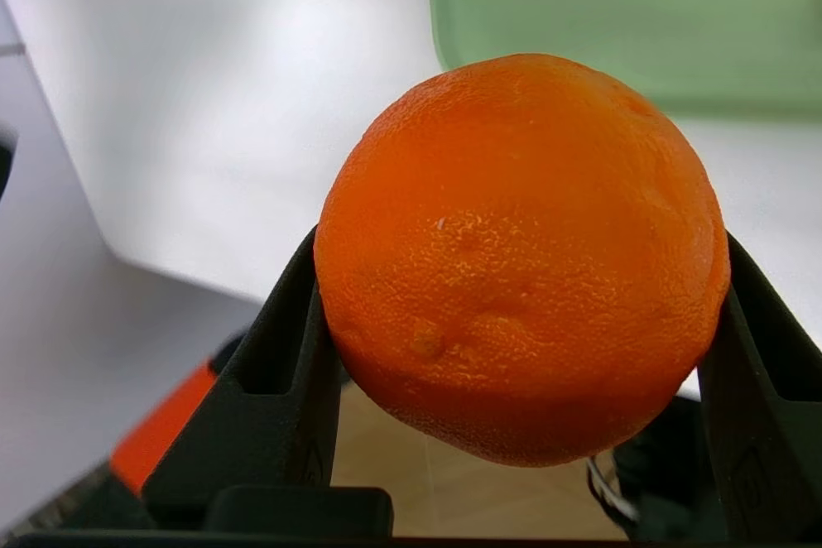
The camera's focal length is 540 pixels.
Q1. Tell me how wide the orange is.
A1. roughly 0.061 m

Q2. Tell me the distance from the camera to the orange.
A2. Roughly 0.069 m.

